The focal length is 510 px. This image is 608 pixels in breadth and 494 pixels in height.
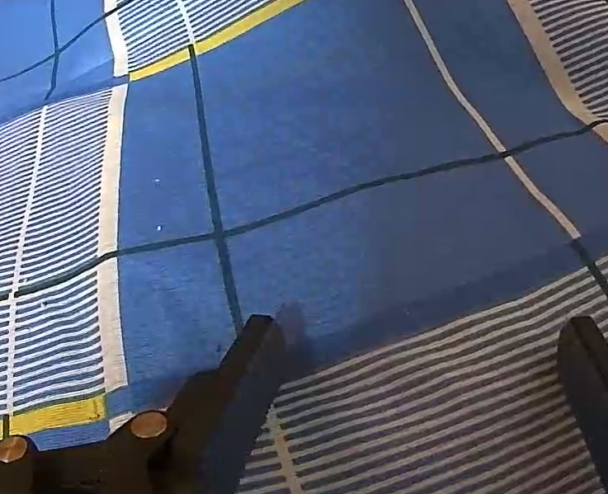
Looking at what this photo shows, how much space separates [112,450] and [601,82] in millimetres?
193

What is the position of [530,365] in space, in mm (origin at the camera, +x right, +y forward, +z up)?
(52, 110, -30)

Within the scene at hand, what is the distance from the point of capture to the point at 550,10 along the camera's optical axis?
0.165 meters

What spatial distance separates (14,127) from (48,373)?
136 mm

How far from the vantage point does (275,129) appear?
177mm

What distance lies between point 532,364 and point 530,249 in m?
0.035

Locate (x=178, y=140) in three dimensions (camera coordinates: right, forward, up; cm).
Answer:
(-4.7, 18.2, 3.8)

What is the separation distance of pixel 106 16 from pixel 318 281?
7.47 inches

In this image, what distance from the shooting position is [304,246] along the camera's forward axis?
144 mm

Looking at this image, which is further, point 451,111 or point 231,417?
point 451,111

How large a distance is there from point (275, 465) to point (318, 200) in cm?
7.9

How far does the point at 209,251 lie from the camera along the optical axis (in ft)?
0.486

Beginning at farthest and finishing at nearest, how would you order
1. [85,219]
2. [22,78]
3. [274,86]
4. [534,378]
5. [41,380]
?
[22,78], [274,86], [85,219], [41,380], [534,378]

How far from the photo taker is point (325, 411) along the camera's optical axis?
0.372 ft

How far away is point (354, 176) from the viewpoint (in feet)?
0.515

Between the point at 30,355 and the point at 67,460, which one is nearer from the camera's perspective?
the point at 67,460

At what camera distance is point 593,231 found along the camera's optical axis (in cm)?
12.7

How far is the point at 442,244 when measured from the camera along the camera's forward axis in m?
0.136

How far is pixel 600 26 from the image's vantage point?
0.157 m

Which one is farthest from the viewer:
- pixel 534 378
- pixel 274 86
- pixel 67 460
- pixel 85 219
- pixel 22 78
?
pixel 22 78

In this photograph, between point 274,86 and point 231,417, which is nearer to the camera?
point 231,417

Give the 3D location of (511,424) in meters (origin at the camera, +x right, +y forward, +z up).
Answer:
(0.044, 0.103, -0.041)

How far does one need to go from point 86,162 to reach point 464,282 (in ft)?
0.474
